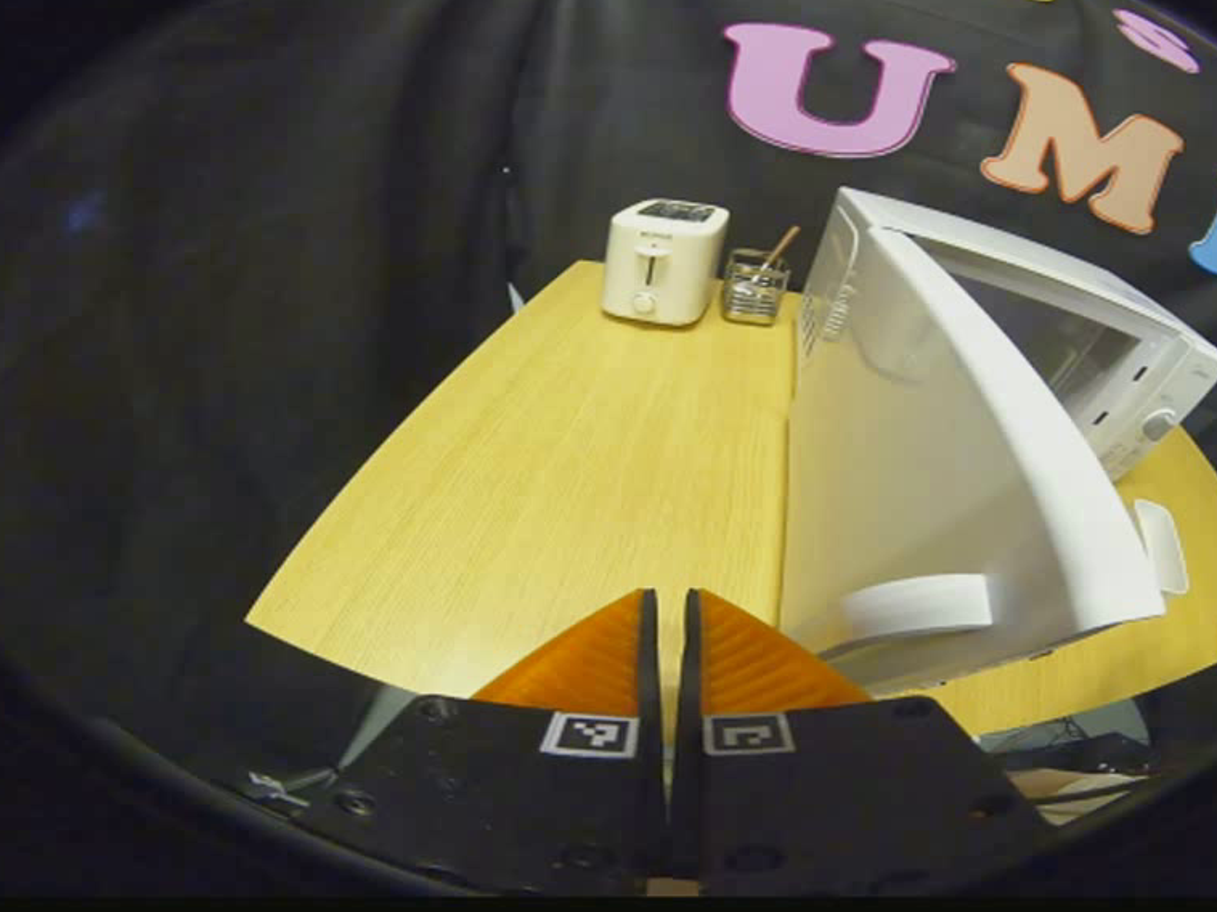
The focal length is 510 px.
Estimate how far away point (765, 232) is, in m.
0.726
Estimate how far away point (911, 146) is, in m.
0.575
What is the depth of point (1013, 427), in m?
0.129
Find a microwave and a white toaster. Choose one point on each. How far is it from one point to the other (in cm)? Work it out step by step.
Microwave: pixel (997, 376), depth ~ 15.3 cm
White toaster: pixel (662, 259), depth ~ 53.9 cm
Difference across the image ~ 21.6 cm
Depth difference = 53.9 - 15.3 = 38.6 cm
Straight-line distance = sqrt(difference across the image**2 + depth difference**2) = sqrt(21.6**2 + 38.6**2) = 44.2 cm
